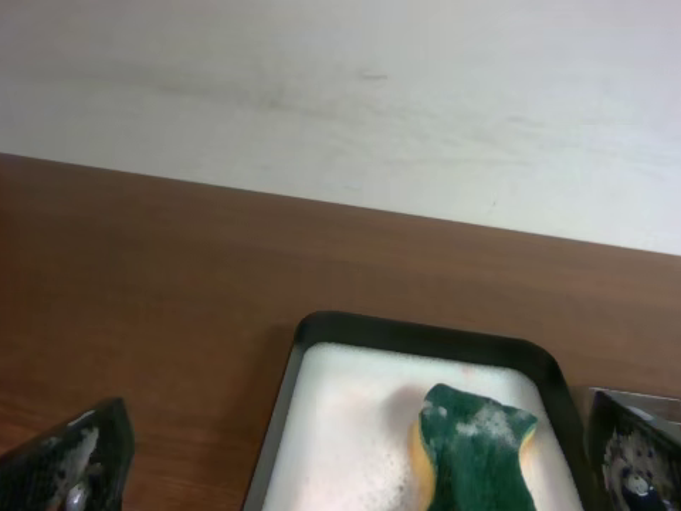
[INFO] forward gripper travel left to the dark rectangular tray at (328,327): 9 in
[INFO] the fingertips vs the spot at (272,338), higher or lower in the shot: lower
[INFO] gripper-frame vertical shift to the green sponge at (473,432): 5 in down
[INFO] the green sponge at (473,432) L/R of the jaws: right
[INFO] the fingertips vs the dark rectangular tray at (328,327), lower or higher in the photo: lower
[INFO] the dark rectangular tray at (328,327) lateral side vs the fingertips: left
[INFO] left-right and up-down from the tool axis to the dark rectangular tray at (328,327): 1 in left and 5 in down
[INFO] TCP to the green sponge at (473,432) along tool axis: 5 in
